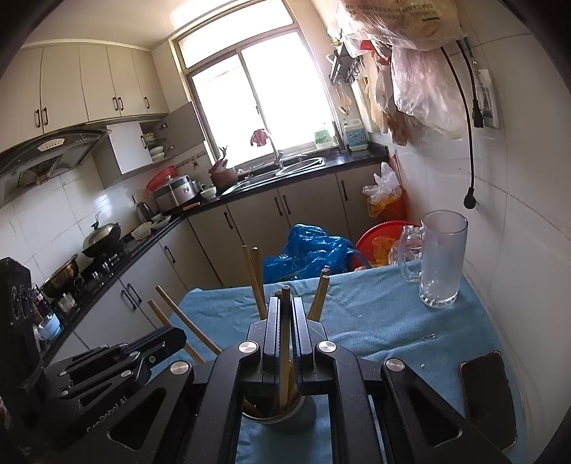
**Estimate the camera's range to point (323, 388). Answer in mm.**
Point (323, 388) sits about 68 millimetres away.

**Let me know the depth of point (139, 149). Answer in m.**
Roughly 1.351 metres from the viewpoint.

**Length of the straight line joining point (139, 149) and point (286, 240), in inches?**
Roughly 54.5 inches in a straight line.

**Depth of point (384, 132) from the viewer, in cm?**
Roughly 71.2 centimetres.

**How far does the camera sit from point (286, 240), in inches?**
Its depth is about 58.2 inches.

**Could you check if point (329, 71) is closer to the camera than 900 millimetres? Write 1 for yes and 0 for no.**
0

